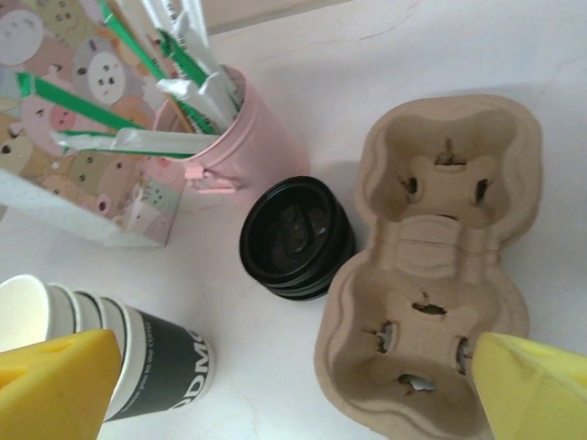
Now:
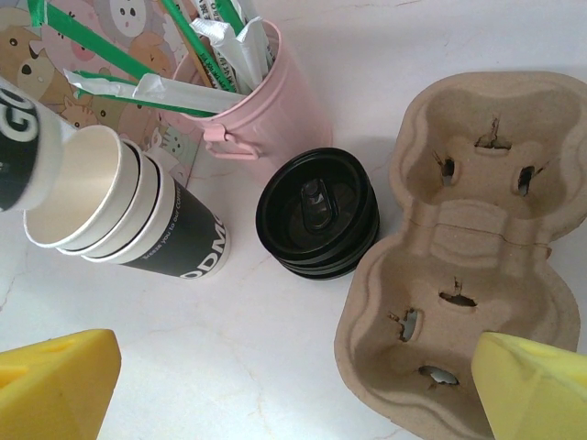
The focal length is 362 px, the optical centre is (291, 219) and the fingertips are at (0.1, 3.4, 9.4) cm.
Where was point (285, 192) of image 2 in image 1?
[265, 220]
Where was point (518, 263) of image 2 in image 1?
[474, 270]
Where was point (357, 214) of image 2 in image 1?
[328, 236]
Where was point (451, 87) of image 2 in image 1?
[404, 114]
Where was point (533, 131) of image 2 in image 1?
[483, 147]
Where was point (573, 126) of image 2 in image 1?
[512, 141]
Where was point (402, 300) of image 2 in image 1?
[377, 313]
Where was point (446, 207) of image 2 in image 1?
[406, 223]
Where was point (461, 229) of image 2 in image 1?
[421, 243]
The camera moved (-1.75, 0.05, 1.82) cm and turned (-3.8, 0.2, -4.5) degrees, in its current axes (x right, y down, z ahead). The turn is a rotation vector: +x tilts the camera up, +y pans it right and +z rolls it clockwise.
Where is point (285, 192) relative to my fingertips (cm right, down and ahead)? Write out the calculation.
In image 1: (265, 220)
Lens distortion: small
Corrected for the turn = (265, 220) rotated by (3.8, -0.2, 4.5) degrees = (265, 194)
Shift in x = 265 − 285 = -20 px
Pixels from centre = 265 − 291 = -26 px
Depth = (focal length × move right − pixels from centre × move ahead) / shift = (362 × (-1.75) − (-26) × 1.82) / (-20) = (-633.5 − (-47.32)) / (-20) = -586.18 / (-20) = 29.3 cm
Right of the camera = (x − centre x) × depth / focal length = (285 − 291) × 29.3 / 362 = -0.5 cm
Down from the camera = (y − centre y) × depth / focal length = (192 − 219) × 29.3 / 362 = -2.2 cm
Offset = (right, down, depth) − fingertips = (-0.5, -2.2, 29.3) − (0.1, 3.4, 9.4) = (-0.6, -5.6, 19.9) cm
Between the fingers? no
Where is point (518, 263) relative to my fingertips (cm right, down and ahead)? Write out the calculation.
In image 1: (474, 270)
Lens distortion: small
Corrected for the turn = (474, 270) rotated by (3.8, -0.2, 4.5) degrees = (467, 260)
Shift in x = 467 − 518 = -51 px
Pixels from centre = 467 − 291 = 176 px
Depth = (focal length × move right − pixels from centre × move ahead) / shift = (362 × (-1.75) − 176 × 1.82) / (-51) = (-633.5 − 320.32) / (-51) = -953.82 / (-51) = 18.7 cm
Right of the camera ≈ 11.9 cm
Down from the camera ≈ 2.3 cm
Offset = (right, down, depth) − fingertips = (11.9, 2.3, 18.7) − (0.1, 3.4, 9.4) = (11.8, -1.1, 9.3) cm
Between the fingers? no
